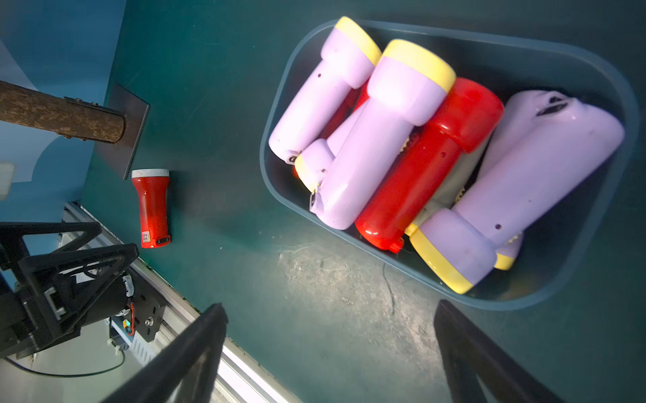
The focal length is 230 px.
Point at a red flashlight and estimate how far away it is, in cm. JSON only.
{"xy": [149, 179], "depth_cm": 34.3}
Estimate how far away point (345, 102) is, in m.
0.204
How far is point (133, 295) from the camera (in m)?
0.382
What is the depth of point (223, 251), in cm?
32.4
